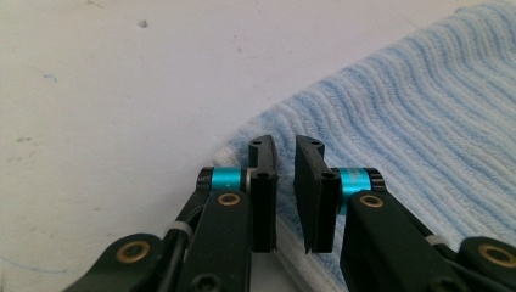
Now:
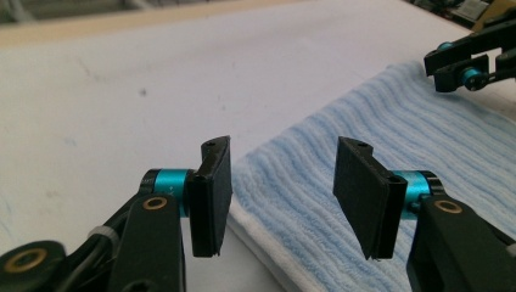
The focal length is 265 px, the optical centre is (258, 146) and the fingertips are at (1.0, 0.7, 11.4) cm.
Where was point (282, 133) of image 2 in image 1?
[310, 87]
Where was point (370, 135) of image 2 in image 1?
[420, 99]
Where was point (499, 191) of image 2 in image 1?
out of view
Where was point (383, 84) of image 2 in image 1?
[450, 31]
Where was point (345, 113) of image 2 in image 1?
[392, 67]
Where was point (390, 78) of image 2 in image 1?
[459, 23]
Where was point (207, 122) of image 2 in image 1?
[219, 66]
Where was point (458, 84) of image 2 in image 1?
out of view
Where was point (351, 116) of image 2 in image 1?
[399, 71]
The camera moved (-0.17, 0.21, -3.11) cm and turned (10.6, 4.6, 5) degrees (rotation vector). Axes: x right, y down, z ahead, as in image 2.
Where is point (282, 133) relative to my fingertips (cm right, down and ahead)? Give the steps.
Same point in image 1: (310, 87)
Lens distortion: small
With the camera's turn undone = (310, 87) rotated by (-10.6, -4.6, -5) degrees = (284, 134)
Shift in x = 284 - 282 = 2 px, too small to triangulate
Estimated depth ≈ 17.1 cm
Right of the camera = (x - centre x) × depth / focal length = (282 - 258) × 17.1 / 265 = 1.5 cm
Down from the camera = (y - centre y) × depth / focal length = (133 - 146) × 17.1 / 265 = -0.8 cm
Offset = (right, down, depth) - fingertips = (1.5, -0.8, 17.1) - (1.0, 0.7, 11.4) = (0.5, -1.5, 5.7) cm
Is that point where the fingertips would close? no
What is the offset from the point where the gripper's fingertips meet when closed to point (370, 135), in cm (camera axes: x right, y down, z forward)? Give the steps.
Same point in image 1: (420, 99)
Lens distortion: small
With the camera's turn undone = (420, 99) rotated by (-10.6, -4.6, -5) degrees = (387, 137)
Shift in x = 387 - 370 = 17 px
Pixels from centre = 387 - 258 = 129 px
Depth = (focal length × move right - pixels from centre × move ahead) / shift = (265 × (-0.17) - 129 × (-3.11)) / 17 = (-45.05 - (-401.19)) / 17 = 356.14 / 17 = 20.9 cm
Right of the camera = (x - centre x) × depth / focal length = (370 - 258) × 20.9 / 265 = 8.8 cm
Down from the camera = (y - centre y) × depth / focal length = (135 - 146) × 20.9 / 265 = -0.9 cm
Offset = (right, down, depth) - fingertips = (8.8, -0.9, 20.9) - (1.0, 0.7, 11.4) = (7.8, -1.6, 9.5) cm
Is that point where the fingertips would close? no
